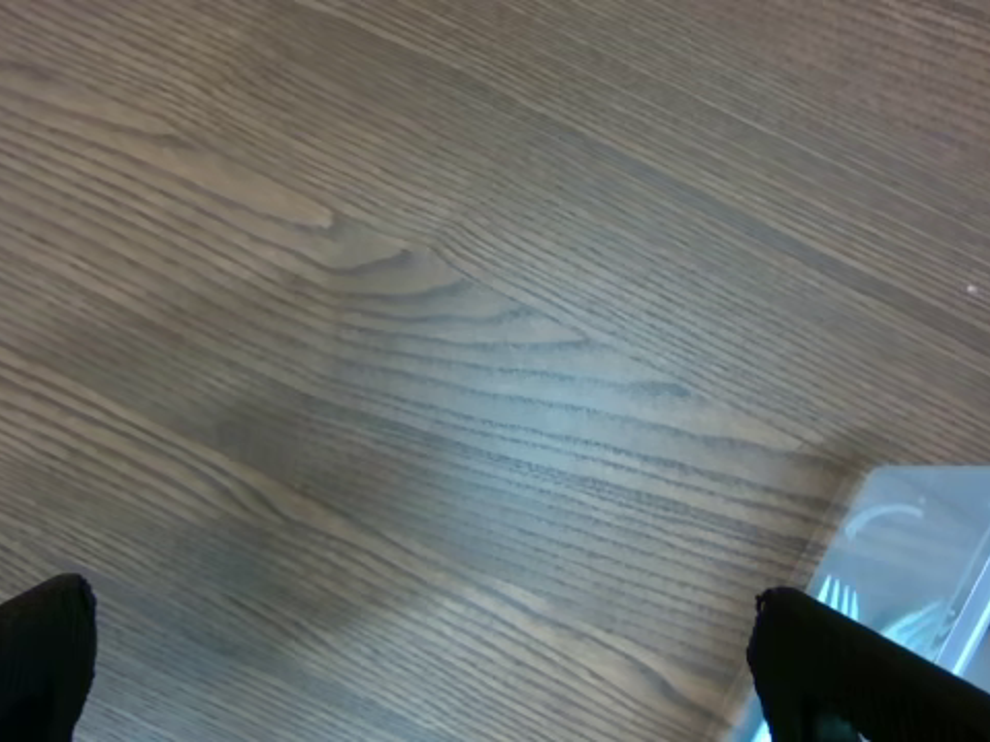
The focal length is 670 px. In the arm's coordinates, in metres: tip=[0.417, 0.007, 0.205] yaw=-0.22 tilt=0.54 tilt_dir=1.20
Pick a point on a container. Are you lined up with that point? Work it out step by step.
Container: pixel (970, 580)
Spot straight below the gripper: (386, 485)
Offset right in the picture: about 0.197 m
Offset up in the picture: about -0.026 m
Picture right, in the arm's axes = (cos(yaw), sin(yaw)) = (cos(-0.22), sin(-0.22)) = (0.976, -0.218)
Picture up, in the arm's axes = (-sin(yaw), cos(yaw)) = (0.218, 0.976)
Move = offset right * picture right + offset up * picture up = 0.197 * (0.976, -0.218) + (-0.026) * (0.218, 0.976) = (0.187, -0.068) m
Goal = tip + move = (0.417, 0.007) + (0.187, -0.068) = (0.604, -0.061) m
Length of the move = sqrt(0.187^2 + (-0.068)^2) = 0.199 m
Lined up (within 0.02 m)? 0.199 >= 0.02, so no
